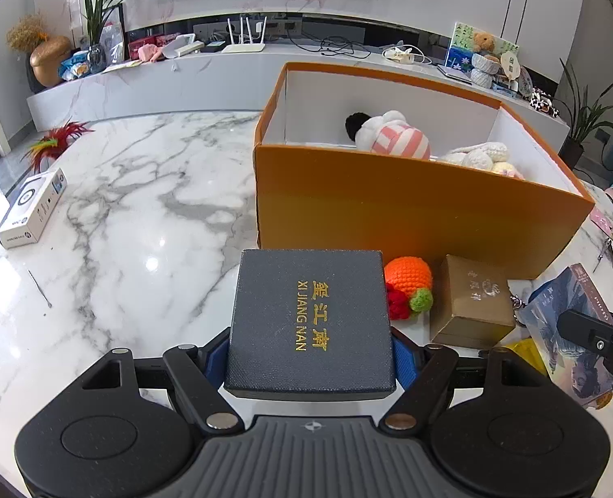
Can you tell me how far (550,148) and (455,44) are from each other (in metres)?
1.421

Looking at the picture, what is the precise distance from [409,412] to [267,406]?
137 mm

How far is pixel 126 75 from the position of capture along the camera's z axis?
120.7cm

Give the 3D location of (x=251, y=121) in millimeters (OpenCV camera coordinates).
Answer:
(-85, -200, 442)

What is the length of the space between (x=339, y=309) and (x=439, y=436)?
3.13 inches

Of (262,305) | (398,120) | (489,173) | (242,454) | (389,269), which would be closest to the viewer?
(242,454)

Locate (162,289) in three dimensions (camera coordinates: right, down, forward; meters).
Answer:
(-0.123, 0.033, 0.238)

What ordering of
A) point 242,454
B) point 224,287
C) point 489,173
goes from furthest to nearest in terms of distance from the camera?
point 224,287 > point 489,173 > point 242,454

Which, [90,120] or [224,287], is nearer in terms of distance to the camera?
[224,287]

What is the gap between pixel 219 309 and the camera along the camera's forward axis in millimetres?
229

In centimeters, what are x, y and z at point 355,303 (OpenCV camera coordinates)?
(2.1, 2.4, 12.9)

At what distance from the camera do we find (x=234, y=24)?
3.914 ft

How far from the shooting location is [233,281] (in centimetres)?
24.7

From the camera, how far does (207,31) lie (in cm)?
124.2

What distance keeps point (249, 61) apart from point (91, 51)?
3.286 feet

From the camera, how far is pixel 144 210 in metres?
0.301

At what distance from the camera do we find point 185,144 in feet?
1.291

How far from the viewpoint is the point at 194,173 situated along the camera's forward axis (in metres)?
0.346

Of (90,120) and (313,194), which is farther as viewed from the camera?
(90,120)

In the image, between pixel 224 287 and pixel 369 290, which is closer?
pixel 369 290

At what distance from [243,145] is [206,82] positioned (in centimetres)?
117.3

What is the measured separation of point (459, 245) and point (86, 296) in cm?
33.1

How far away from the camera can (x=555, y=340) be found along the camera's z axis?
143 millimetres
